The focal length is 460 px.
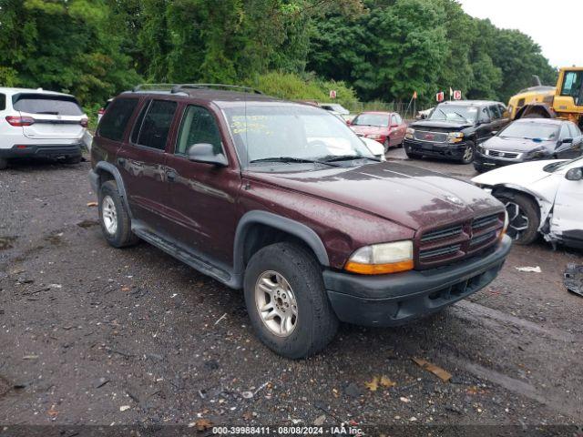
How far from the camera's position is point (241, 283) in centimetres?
372

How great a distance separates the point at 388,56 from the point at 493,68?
29.5 m

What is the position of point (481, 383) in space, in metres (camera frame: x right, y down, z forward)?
(1.33, 1.16, 3.20)

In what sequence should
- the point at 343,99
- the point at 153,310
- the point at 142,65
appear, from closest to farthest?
the point at 153,310 < the point at 142,65 < the point at 343,99

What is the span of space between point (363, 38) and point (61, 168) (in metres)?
39.1

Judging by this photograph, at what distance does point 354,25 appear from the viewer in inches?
1714

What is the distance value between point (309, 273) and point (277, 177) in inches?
33.0

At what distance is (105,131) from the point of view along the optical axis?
5.69 meters

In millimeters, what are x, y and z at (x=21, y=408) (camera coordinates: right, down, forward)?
(-1688, 1187, 2850)

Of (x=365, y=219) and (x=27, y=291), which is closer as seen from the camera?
(x=365, y=219)

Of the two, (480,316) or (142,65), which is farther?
(142,65)

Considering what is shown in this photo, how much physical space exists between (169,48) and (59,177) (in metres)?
10.8

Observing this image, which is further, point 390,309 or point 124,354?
point 124,354

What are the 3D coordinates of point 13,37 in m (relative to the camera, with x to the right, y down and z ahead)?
(-9.57, -6.22, 15.68)

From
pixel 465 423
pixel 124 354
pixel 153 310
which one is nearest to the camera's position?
pixel 465 423

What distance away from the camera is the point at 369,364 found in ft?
11.1

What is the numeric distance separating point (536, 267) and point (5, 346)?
558 cm

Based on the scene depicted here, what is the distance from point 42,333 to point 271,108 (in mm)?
2752

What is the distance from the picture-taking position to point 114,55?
20828 millimetres

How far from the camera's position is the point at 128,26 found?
2091cm

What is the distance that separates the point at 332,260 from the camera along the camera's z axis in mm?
2930

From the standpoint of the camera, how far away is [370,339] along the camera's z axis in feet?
12.2

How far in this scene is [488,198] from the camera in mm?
3652
